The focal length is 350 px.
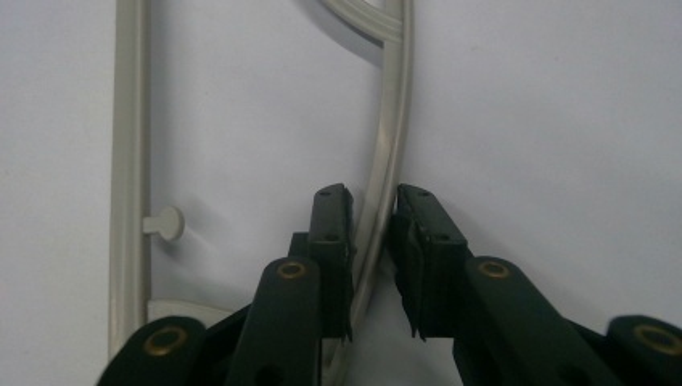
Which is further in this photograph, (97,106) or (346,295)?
(97,106)

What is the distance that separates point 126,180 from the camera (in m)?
0.093

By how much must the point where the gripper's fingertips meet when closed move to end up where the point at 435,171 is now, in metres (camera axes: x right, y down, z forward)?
(0.022, -0.016, 0.002)

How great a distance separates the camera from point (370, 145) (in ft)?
0.379

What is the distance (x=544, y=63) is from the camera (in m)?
0.123

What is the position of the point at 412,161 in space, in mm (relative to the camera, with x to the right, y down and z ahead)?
(24, -11, 113)

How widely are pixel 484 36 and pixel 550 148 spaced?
0.153 feet

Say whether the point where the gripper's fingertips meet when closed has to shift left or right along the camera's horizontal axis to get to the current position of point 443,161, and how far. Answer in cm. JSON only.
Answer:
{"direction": "right", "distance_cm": 2.5}

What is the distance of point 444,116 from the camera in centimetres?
11.8

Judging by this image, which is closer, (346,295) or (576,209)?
(346,295)

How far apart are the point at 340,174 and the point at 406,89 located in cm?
3.7

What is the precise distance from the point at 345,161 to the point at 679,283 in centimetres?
11.0

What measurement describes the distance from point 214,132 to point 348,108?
4.6 centimetres

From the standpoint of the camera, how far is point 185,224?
0.361ft

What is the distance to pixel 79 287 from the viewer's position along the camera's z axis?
0.346ft

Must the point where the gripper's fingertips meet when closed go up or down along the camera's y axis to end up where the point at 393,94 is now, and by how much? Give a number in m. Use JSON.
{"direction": "up", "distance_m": 0.042}

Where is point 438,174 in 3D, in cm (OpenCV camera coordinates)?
(3.2, -0.6, 11.4)

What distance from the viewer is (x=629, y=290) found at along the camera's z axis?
0.348 ft

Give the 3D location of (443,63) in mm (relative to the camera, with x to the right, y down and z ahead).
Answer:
(37, -46, 123)

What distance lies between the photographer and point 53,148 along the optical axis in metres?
0.115

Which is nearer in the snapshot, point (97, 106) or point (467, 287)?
point (467, 287)

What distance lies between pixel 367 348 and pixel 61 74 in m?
0.138

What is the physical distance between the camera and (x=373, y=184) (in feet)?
0.311

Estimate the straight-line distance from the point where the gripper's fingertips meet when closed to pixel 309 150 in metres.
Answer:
0.030

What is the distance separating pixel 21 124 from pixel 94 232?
47 mm
